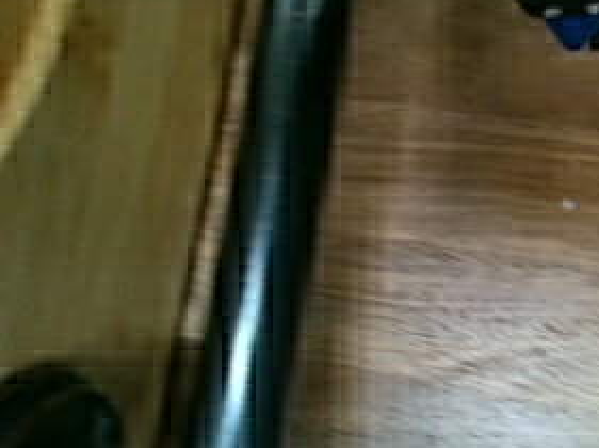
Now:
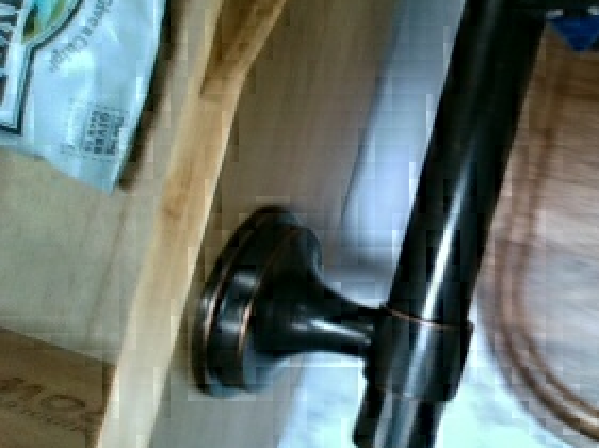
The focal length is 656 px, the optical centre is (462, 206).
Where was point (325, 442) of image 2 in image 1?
out of view
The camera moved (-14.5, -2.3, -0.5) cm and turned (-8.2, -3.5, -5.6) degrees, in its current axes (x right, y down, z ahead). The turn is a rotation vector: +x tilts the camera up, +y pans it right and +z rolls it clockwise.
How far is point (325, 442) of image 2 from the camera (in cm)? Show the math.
In image 1: out of view, so can't triangulate
Estimated depth ≈ 24.4 cm
